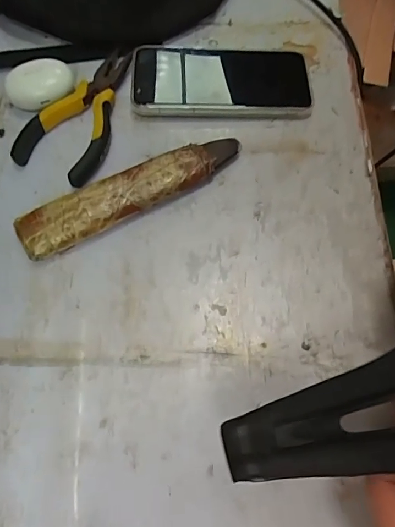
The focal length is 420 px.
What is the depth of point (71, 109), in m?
0.365
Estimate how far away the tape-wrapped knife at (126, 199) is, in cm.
33.3
